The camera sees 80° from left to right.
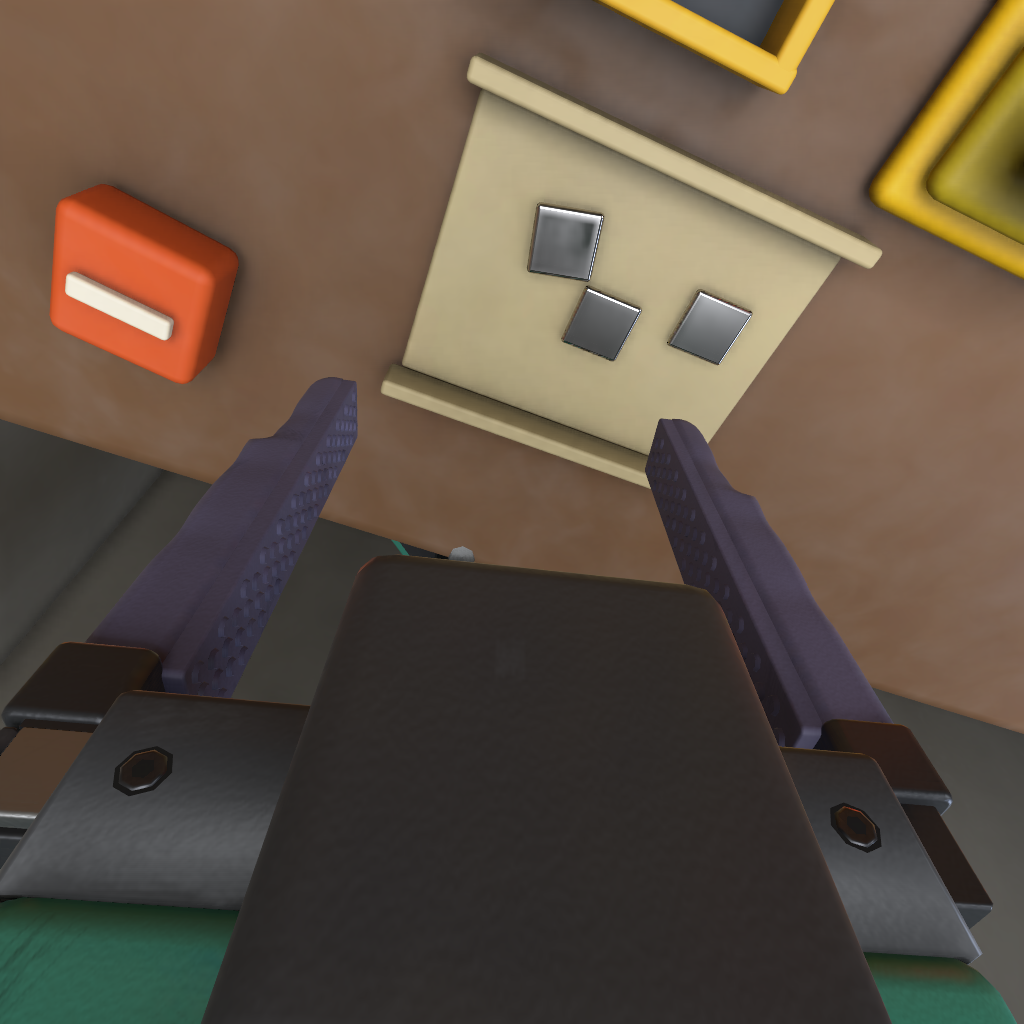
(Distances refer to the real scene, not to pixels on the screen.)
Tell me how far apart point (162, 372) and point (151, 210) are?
66 millimetres

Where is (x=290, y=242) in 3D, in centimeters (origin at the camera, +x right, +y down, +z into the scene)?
(-9.6, -11.7, 26.4)

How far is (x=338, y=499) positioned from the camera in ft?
1.167

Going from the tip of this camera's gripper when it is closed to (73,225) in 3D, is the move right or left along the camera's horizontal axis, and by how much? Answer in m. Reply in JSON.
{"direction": "left", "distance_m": 0.165}

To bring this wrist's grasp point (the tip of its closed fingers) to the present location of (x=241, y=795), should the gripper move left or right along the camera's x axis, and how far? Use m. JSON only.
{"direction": "left", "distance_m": 0.023}

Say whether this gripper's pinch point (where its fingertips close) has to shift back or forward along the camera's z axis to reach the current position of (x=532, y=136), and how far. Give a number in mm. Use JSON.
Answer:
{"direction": "forward", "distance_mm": 63}

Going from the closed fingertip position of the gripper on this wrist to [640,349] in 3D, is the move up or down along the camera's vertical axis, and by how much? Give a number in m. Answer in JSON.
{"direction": "up", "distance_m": 0.052}

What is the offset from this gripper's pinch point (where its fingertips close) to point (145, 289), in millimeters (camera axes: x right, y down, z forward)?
(-147, -67, 78)

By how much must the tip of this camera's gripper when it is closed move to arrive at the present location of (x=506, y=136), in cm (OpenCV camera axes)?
(-0.1, -11.9, 6.4)

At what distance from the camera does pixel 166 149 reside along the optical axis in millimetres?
243

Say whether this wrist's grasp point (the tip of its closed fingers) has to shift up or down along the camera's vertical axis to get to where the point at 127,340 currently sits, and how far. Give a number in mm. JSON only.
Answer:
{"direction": "up", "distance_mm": 50}

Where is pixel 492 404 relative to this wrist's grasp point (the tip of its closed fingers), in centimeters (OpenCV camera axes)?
(-0.8, -3.0, 13.6)

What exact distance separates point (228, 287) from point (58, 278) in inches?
2.46

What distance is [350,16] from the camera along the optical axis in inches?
8.40

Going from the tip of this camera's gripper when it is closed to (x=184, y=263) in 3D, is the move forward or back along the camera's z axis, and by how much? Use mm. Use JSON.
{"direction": "forward", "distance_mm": 73}

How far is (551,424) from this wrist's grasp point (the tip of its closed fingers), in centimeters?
14.6

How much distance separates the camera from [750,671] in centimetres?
9.8

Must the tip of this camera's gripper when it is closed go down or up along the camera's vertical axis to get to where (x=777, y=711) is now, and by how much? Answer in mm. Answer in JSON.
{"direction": "down", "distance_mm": 52}

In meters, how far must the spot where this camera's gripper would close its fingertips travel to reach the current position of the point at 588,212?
0.127

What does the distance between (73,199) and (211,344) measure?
0.231 ft
